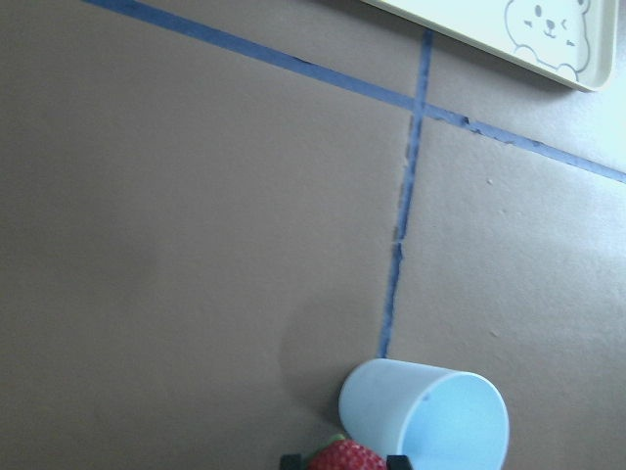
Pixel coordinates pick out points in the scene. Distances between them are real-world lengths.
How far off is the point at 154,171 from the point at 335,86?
13.4 centimetres

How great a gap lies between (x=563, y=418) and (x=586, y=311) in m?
0.099

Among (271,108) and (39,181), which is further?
(271,108)

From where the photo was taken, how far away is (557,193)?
40.7 cm

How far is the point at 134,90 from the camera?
25.4 centimetres

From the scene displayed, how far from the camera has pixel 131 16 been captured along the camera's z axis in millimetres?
254

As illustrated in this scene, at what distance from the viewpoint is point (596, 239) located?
43.1 cm

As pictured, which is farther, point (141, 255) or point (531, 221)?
point (531, 221)

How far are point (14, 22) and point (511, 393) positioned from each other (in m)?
0.424

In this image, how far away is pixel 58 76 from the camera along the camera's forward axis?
238 millimetres

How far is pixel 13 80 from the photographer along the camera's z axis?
0.229 metres

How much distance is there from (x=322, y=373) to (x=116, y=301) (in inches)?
5.39

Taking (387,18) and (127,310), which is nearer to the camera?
(127,310)

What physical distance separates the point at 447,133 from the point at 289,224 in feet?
0.496

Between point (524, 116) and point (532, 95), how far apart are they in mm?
22

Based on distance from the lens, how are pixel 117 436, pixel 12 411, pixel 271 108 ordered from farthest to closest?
pixel 271 108
pixel 117 436
pixel 12 411

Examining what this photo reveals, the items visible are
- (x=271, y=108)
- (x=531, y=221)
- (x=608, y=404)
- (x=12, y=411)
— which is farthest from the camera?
(x=608, y=404)

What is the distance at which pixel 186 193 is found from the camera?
0.266 m

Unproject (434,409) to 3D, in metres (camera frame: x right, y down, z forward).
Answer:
(0.079, 0.112, 0.296)

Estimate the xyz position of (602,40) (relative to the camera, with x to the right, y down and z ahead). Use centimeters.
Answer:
(27.7, -18.9, 43.3)

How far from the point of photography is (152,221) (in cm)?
25.7

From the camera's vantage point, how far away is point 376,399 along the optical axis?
0.262 meters

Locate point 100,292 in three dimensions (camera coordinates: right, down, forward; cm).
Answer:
(-11.5, 2.9, 24.5)
